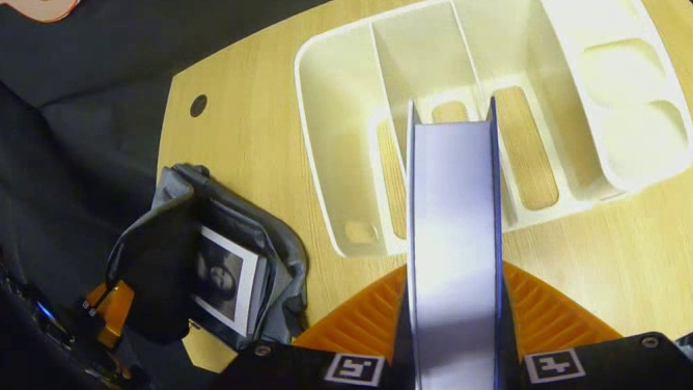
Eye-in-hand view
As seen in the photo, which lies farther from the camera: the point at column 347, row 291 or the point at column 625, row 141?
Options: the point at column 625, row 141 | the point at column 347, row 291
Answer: the point at column 347, row 291
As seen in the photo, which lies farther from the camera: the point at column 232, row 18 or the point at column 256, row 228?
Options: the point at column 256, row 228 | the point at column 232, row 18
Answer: the point at column 232, row 18
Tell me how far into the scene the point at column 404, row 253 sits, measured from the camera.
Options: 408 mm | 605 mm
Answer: 408 mm
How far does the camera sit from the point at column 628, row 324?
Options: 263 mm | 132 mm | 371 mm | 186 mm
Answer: 263 mm
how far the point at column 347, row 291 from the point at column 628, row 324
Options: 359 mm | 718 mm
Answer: 359 mm
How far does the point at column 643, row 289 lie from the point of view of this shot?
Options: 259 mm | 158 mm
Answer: 259 mm
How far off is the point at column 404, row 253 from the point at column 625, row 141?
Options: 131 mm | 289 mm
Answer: 289 mm
